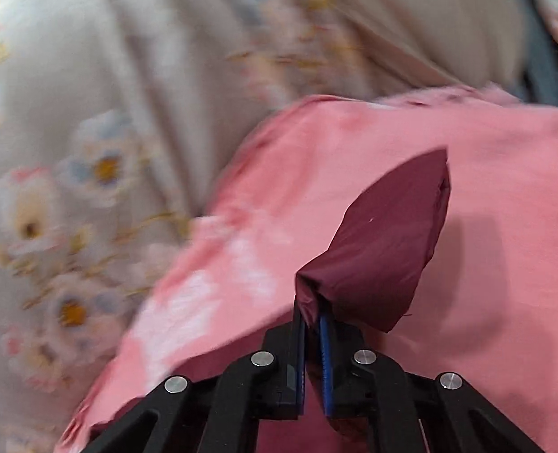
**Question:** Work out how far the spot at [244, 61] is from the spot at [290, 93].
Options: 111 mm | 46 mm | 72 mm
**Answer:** 111 mm

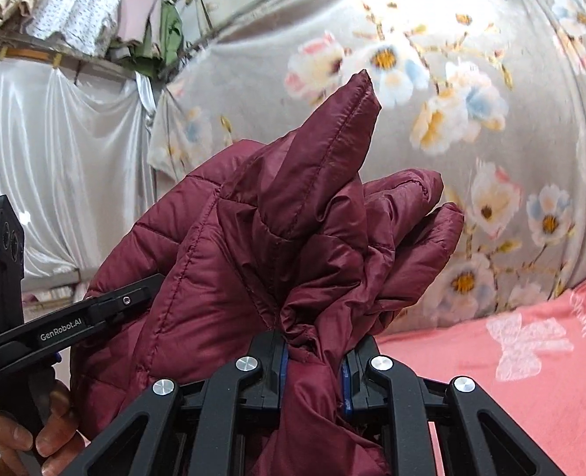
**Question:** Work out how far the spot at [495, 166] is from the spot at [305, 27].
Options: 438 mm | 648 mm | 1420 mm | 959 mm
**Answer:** 648 mm

